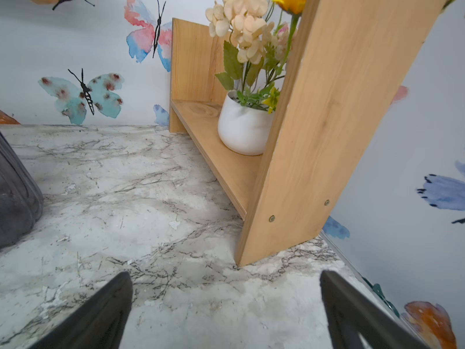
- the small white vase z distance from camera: 275 mm.
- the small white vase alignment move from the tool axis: Right by 30 mm and up by 24 mm.
